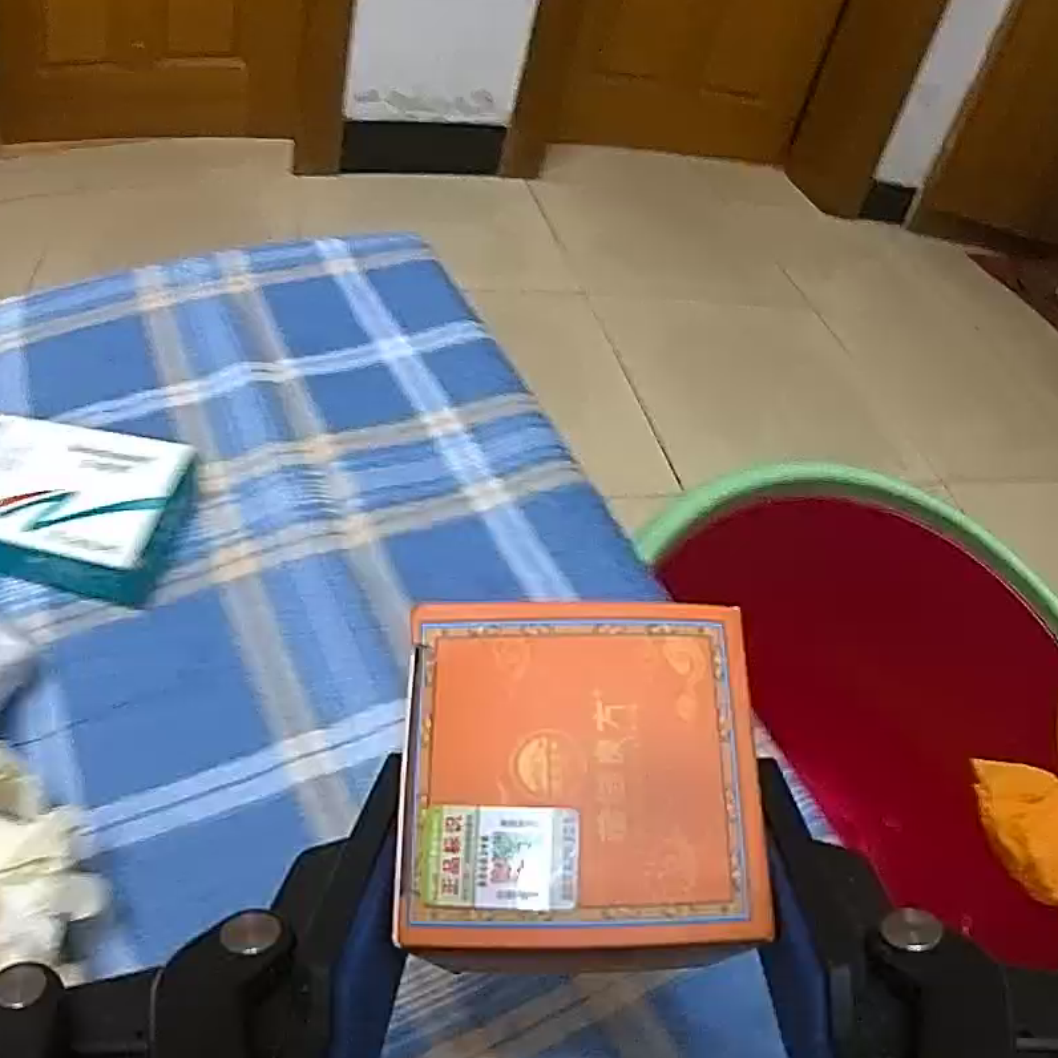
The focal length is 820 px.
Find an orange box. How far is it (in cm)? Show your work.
Location: (584, 824)
Edges: (404, 786), (756, 786)
Size in the image = 756 - 404 = 352 px
True size ≈ 4.4 cm
Distance from the camera = focal length * true size / size in the image = 820 * 4.4 / 352 = 10.3 cm
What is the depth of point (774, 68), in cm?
183.2
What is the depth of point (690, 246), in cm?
161.1
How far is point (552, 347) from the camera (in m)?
1.268
